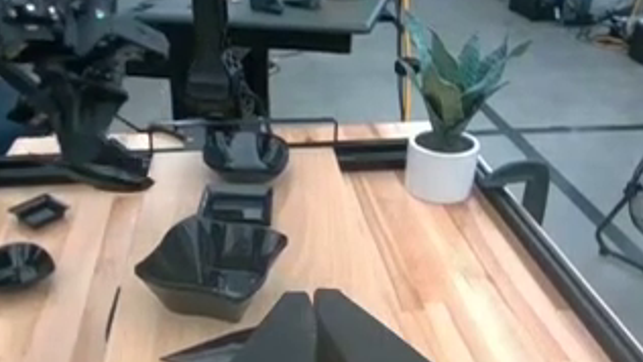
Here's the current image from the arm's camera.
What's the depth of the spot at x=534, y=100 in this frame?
around 148.6 inches

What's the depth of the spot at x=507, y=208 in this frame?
around 35.5 inches

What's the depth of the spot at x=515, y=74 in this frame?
around 163.7 inches

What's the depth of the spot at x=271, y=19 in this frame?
around 49.8 inches

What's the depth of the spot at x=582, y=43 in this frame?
around 186.5 inches

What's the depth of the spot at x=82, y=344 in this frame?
around 25.2 inches

